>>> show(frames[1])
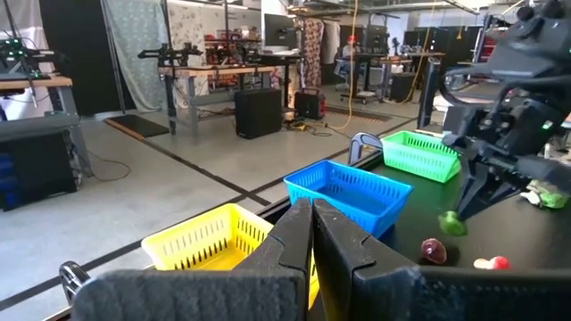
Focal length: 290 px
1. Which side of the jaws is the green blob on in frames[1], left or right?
Right
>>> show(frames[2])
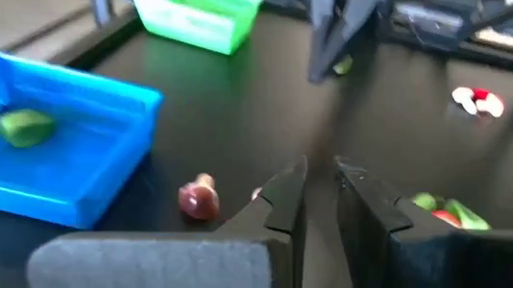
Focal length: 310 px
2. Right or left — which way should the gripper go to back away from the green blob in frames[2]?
Right
